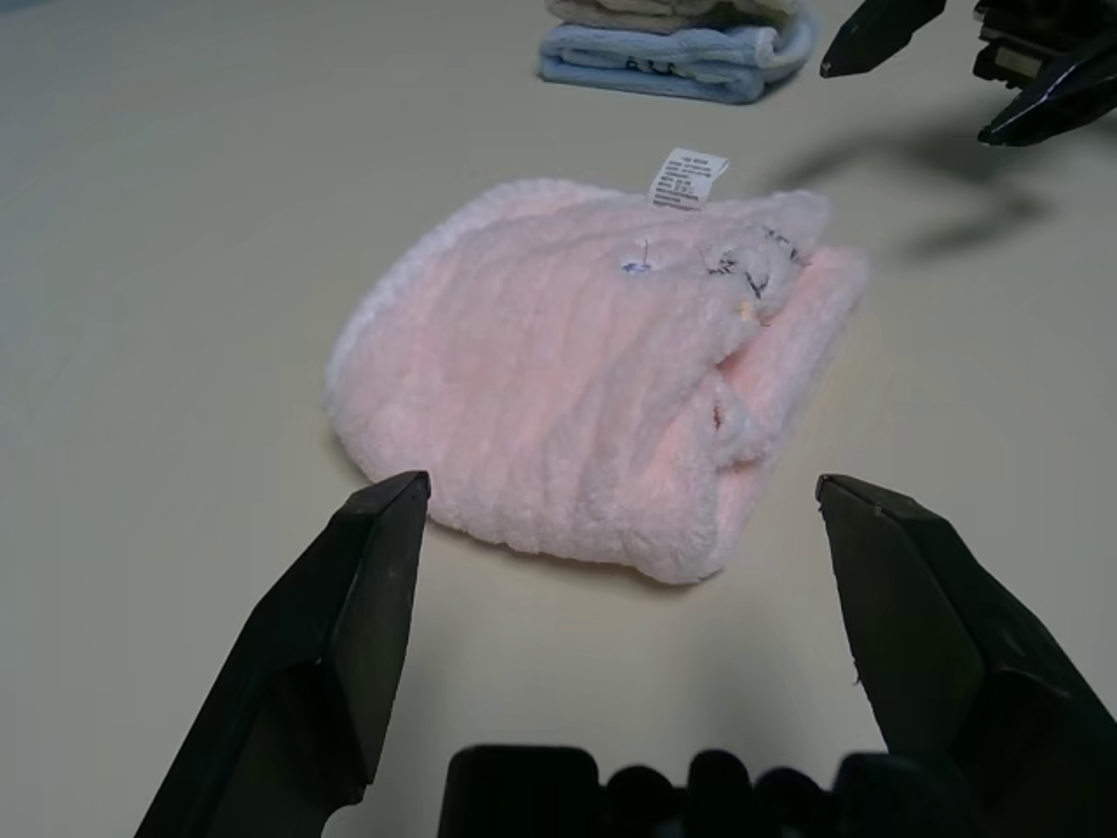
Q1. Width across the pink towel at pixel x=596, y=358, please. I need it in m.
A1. 0.145

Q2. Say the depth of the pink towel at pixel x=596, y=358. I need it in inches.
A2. 8.4

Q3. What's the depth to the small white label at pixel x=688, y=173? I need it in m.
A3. 0.276

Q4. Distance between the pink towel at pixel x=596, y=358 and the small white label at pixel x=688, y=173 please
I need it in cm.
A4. 11.1

